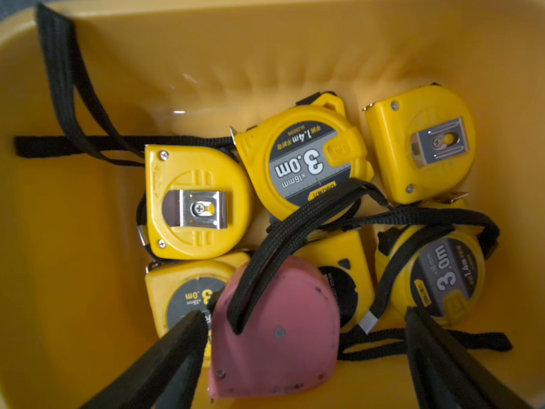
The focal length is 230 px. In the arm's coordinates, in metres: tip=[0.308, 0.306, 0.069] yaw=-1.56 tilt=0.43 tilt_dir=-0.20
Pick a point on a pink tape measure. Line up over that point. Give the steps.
Pink tape measure: pixel (276, 332)
Going straight down, the gripper lands at: (303, 314)
Error right in the picture ≈ -0.012 m
Error up in the picture ≈ -0.007 m
Picture right, in the arm's axes = (cos(yaw), sin(yaw)) = (cos(-1.56), sin(-1.56)) = (0.011, -1.000)
Picture up, in the arm's axes = (-sin(yaw), cos(yaw)) = (1.000, 0.011)
Move = error right * picture right + error up * picture up = -0.012 * (0.011, -1.000) + (-0.007) * (1.000, 0.011) = (-0.007, 0.012) m
Target = tip + move = (0.308, 0.306) + (-0.007, 0.012) = (0.301, 0.318) m
Length of the move = sqrt((-0.007)^2 + 0.012^2) = 0.014 m
Lined up already (within 0.02 m)? 0.014 < 0.02, so yes
